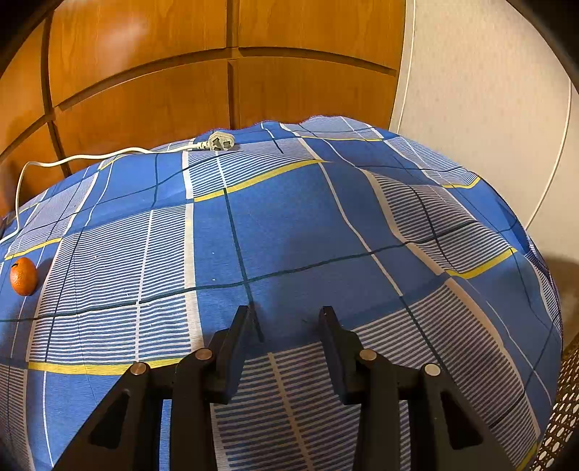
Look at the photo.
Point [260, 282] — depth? 14.1 cm
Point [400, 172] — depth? 27.6 cm
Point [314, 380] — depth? 9.9 cm
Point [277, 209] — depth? 19.3 cm
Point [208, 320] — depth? 12.0 cm
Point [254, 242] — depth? 16.6 cm
